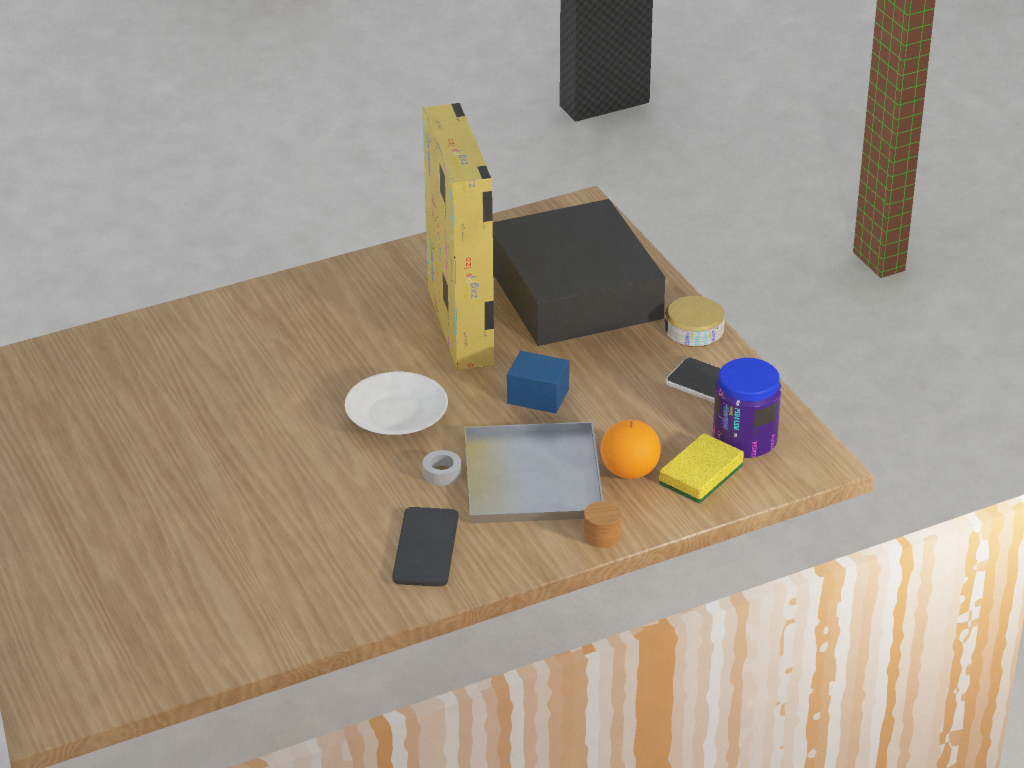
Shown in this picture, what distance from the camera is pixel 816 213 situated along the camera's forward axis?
5.262 m

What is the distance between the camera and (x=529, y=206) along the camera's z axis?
3.773 metres

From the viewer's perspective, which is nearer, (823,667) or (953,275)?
(823,667)

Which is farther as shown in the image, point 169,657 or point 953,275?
point 953,275

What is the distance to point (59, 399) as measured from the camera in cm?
339.0

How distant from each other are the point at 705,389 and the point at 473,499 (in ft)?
1.289

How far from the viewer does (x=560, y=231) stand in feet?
11.751

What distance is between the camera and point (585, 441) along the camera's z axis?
3304 mm

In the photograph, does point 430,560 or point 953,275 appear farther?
point 953,275

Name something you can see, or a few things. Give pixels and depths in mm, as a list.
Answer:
- jar [747,406]: 3219 mm
- block [538,382]: 3334 mm

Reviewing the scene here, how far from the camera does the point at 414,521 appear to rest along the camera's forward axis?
3165mm

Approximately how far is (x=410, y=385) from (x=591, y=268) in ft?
1.071

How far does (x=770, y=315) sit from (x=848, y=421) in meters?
0.370

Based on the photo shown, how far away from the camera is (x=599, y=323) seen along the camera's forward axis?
349.7 cm

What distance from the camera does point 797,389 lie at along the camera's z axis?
4.765m

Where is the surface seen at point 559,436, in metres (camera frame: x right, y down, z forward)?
(0.064, 0.071, 3.313)

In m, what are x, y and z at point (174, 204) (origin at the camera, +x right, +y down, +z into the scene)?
(-0.733, -0.390, 5.304)

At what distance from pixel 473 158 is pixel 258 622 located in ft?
2.328
